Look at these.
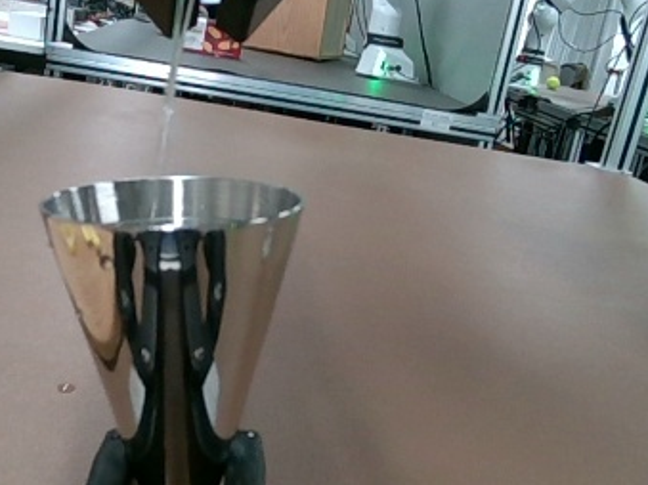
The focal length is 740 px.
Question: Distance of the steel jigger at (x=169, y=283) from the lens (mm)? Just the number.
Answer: 114

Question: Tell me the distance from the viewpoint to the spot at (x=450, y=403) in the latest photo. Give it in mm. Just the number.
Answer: 419

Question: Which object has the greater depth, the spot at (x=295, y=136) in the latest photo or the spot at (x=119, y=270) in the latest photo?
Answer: spot at (x=295, y=136) in the latest photo

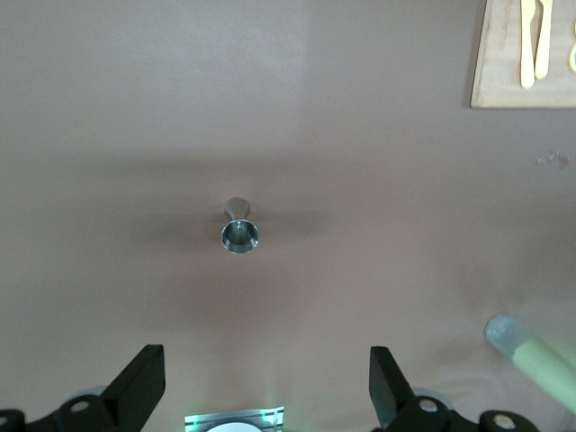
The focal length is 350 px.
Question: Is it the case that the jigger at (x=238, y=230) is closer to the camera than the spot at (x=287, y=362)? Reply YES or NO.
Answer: YES.

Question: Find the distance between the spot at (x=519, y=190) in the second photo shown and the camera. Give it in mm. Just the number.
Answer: 642

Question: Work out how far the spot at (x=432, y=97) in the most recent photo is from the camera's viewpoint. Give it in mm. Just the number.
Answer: 550

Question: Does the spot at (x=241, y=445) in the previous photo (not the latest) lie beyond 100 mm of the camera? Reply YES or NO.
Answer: YES.

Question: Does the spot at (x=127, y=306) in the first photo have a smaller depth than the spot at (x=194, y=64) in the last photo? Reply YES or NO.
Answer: YES.

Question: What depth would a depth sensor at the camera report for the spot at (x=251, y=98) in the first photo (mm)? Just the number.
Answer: 1884

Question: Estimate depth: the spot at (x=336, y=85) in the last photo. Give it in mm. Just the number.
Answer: 516

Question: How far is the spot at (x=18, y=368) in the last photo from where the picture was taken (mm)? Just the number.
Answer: 578

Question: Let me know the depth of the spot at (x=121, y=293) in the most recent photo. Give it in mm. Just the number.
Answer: 567

